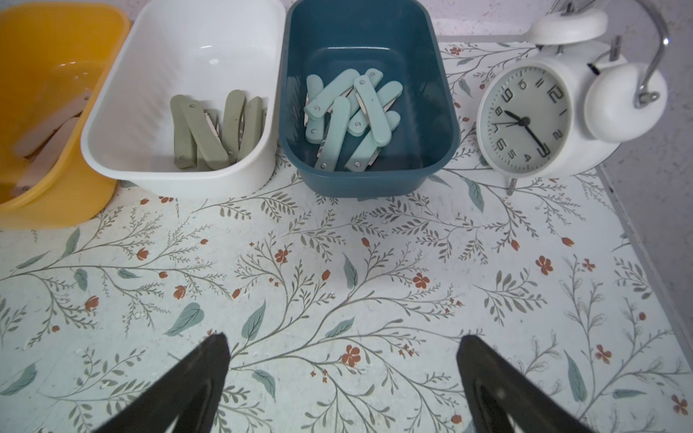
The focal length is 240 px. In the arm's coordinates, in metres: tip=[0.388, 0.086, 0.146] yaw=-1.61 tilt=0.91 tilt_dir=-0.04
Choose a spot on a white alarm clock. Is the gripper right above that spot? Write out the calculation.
White alarm clock: at (574, 101)
Spot straight below the gripper: (344, 342)
Gap right in the picture ≈ 0.171 m
Gap up in the picture ≈ 0.155 m
Picture right, in the arm's axes = (cos(yaw), sin(yaw)) = (cos(-1.61), sin(-1.61)) = (-0.039, -0.999)
Picture up, in the arm's axes = (-sin(yaw), cos(yaw)) = (0.999, -0.039)
Move = gap right * picture right + gap up * picture up = 0.171 * (-0.039, -0.999) + 0.155 * (0.999, -0.039) = (0.148, -0.177) m
Goal = tip + move = (0.388, 0.086) + (0.148, -0.177) = (0.536, -0.091) m
Distance to move = sqrt(0.148^2 + (-0.177)^2) = 0.231 m
Lined up (within 0.02 m)? 0.231 >= 0.02, so no
